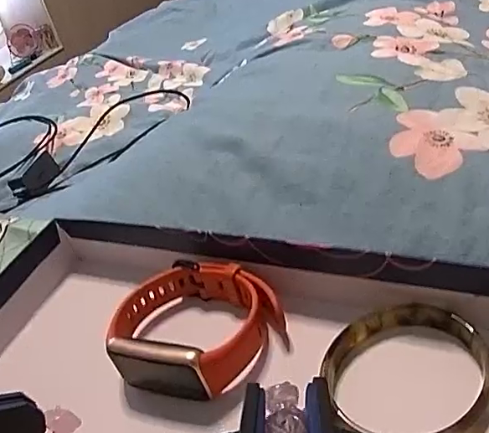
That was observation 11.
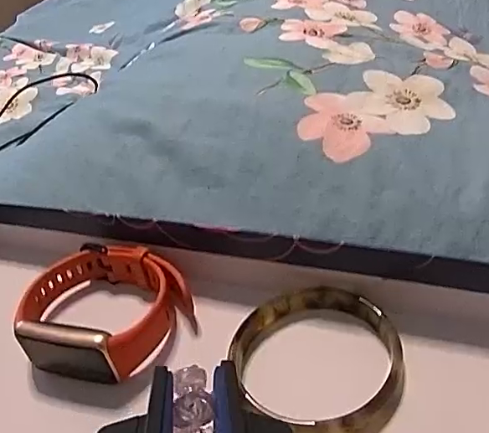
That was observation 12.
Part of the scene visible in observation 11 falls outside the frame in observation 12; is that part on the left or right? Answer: left
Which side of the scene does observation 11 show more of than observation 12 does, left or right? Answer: left
